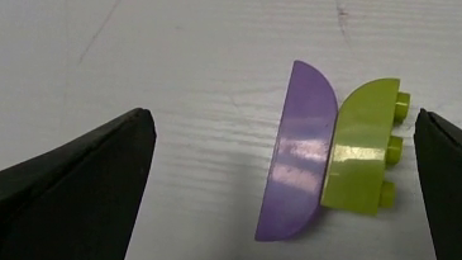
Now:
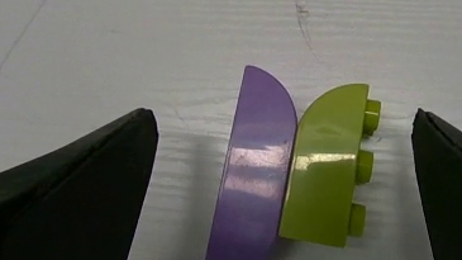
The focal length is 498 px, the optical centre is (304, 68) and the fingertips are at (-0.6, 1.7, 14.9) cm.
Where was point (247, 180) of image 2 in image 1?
[294, 158]
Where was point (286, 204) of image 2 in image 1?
[327, 179]
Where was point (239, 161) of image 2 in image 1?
[287, 142]
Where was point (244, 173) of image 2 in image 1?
[291, 152]
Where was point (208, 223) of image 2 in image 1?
[260, 194]
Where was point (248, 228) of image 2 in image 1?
[294, 198]
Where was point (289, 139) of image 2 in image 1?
[330, 124]
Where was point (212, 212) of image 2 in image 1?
[263, 185]
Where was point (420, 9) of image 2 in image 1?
[449, 13]
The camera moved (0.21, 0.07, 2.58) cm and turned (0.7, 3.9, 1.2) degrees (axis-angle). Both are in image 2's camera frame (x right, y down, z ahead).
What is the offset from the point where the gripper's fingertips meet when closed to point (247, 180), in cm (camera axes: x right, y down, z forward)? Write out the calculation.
Same point in image 1: (294, 158)
Lens distortion: small
Without the rotation = (294, 158) rotated by (-0.7, -3.9, -1.2) degrees = (262, 165)
Parallax in x = 262 - 247 = 15 px
Pixels from centre = 262 - 304 = -42 px
Depth = (focal length * move right - pixels from centre * move ahead) / parallax = (498 * 0.21 - (-42) * 2.58) / 15 = (104.58 - (-108.36)) / 15 = 212.94 / 15 = 14.2 cm
Right of the camera = (x - centre x) * depth / focal length = (247 - 304) * 14.2 / 498 = -1.6 cm
Down from the camera = (y - centre y) * depth / focal length = (180 - 68) * 14.2 / 498 = 3.2 cm
From the fingertips = (right, down, depth) - fingertips = (-1.6, 3.2, 14.2) - (-0.6, 1.7, 14.9) = (-1.0, 1.5, -0.7) cm
Between the fingers? yes
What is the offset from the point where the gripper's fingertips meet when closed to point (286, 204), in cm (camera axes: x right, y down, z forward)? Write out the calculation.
Same point in image 1: (327, 179)
Lens distortion: small
Without the rotation = (327, 179) rotated by (-0.7, -3.9, -1.2) degrees = (295, 185)
Parallax in y = 185 - 204 = -19 px
Pixels from centre = 185 - 68 = 117 px
Depth = (focal length * move down - pixels from centre * move ahead) / parallax = (498 * 0.07 - 117 * 2.58) / (-19) = (34.86 - 301.86) / (-19) = -267 / (-19) = 14.1 cm
Right of the camera = (x - centre x) * depth / focal length = (286 - 304) * 14.1 / 498 = -0.5 cm
Down from the camera = (y - centre y) * depth / focal length = (204 - 68) * 14.1 / 498 = 3.9 cm
From the fingertips = (right, down, depth) - fingertips = (-0.5, 3.9, 14.1) - (-0.6, 1.7, 14.9) = (0.1, 2.2, -0.8) cm
Between the fingers? yes
